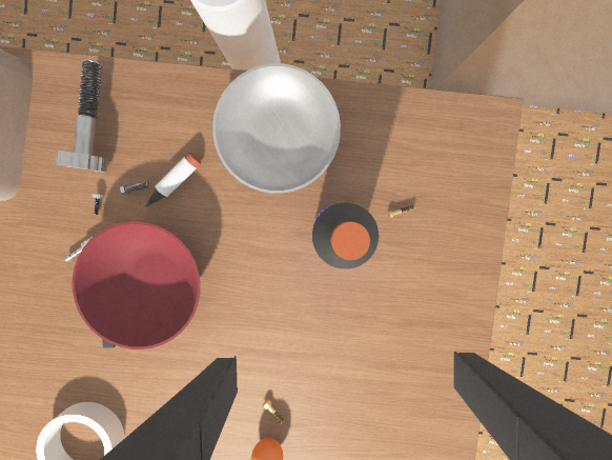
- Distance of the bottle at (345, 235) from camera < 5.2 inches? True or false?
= False
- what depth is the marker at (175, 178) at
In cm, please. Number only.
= 36.2
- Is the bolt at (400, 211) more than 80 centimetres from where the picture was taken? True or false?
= False
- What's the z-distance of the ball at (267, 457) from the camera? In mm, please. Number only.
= 366
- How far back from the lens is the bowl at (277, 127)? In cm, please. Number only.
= 36.7
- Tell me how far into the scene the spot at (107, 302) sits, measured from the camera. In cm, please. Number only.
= 37.4
